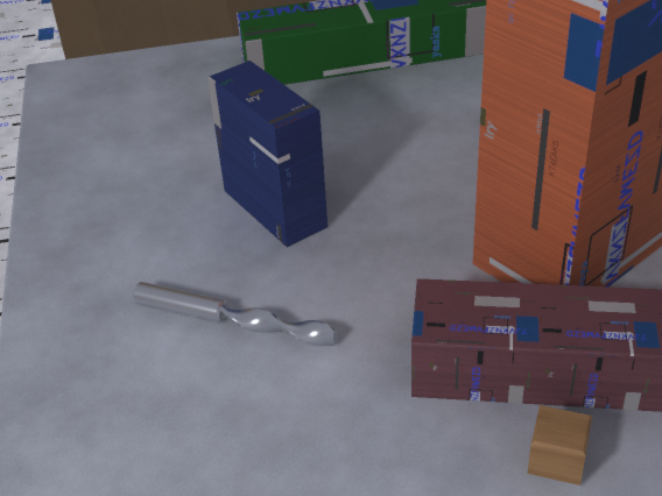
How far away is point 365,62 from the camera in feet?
2.355

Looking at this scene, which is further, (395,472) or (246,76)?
(246,76)

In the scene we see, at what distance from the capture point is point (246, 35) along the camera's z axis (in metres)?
0.695

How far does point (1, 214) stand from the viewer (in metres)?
1.921

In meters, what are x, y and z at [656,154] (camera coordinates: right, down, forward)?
(0.162, -0.047, 0.502)

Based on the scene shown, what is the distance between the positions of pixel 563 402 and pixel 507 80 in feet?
0.504

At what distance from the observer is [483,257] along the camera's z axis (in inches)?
21.59

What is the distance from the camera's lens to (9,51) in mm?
2416

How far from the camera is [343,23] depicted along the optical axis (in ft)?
2.299

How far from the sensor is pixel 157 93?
71.7 centimetres

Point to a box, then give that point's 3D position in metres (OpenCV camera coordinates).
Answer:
(269, 151), at (-0.033, -0.052, 0.542)

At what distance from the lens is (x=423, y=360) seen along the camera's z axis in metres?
0.469

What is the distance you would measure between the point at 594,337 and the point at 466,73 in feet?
0.998

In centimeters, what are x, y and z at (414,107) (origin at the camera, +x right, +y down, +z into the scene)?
(5.7, -9.5, 68.5)

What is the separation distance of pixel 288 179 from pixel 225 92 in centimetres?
6.1

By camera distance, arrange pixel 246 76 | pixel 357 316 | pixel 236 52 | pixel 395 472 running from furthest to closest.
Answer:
1. pixel 236 52
2. pixel 246 76
3. pixel 357 316
4. pixel 395 472

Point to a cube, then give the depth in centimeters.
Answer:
(560,445), 43.2 centimeters

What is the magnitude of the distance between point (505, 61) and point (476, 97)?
0.746 ft

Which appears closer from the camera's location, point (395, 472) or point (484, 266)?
point (395, 472)
